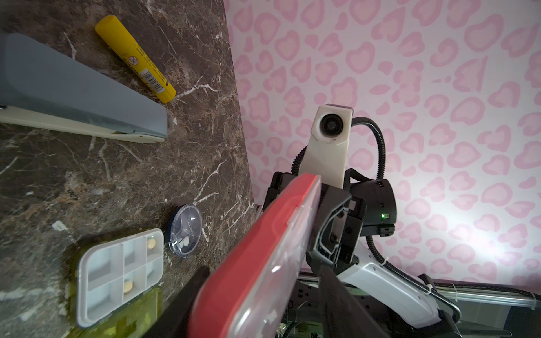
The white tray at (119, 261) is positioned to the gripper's left.
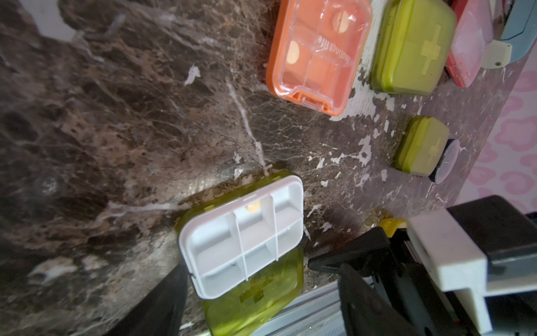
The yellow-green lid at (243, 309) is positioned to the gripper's left.
